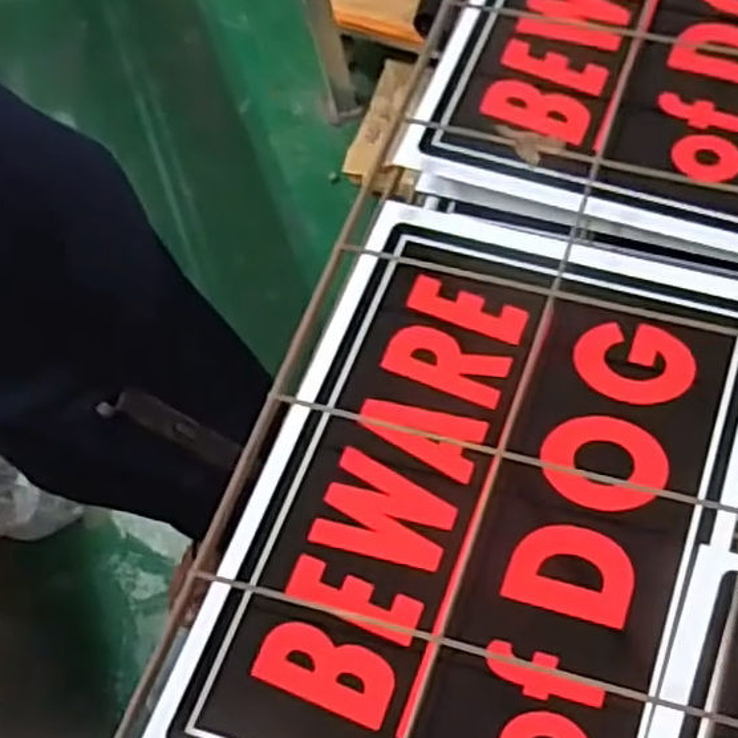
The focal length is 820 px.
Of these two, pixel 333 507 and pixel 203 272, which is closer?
pixel 333 507

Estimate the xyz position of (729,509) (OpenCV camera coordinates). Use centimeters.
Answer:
(18.6, 7.1, 39.6)

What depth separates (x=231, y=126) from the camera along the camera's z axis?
2.060 m

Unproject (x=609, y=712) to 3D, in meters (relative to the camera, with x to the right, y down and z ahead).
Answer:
(0.113, 0.162, 0.357)

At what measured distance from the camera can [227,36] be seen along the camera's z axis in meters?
2.308

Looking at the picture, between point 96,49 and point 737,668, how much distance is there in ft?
7.841

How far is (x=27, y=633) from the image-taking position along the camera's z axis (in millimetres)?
1577

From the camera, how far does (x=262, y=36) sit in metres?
2.225

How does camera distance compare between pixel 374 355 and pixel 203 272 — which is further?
pixel 203 272

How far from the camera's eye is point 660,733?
0.345 metres

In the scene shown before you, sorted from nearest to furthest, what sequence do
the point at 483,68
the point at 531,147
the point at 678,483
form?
the point at 678,483 < the point at 531,147 < the point at 483,68

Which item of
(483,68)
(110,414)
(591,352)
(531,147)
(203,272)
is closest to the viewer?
(591,352)

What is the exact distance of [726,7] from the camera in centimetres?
58.7

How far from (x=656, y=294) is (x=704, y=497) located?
0.439 ft

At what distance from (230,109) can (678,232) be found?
5.725ft

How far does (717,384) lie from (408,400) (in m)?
0.174

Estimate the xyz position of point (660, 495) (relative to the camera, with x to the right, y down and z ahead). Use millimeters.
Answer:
(152, 65, 407)

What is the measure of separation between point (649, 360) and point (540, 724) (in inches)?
8.37

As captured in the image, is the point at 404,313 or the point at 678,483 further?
the point at 404,313

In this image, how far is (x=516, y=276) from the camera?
503 mm

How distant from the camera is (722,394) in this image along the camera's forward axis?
43.4 centimetres

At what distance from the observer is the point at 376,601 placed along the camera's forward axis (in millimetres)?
413

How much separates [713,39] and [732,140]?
83 mm
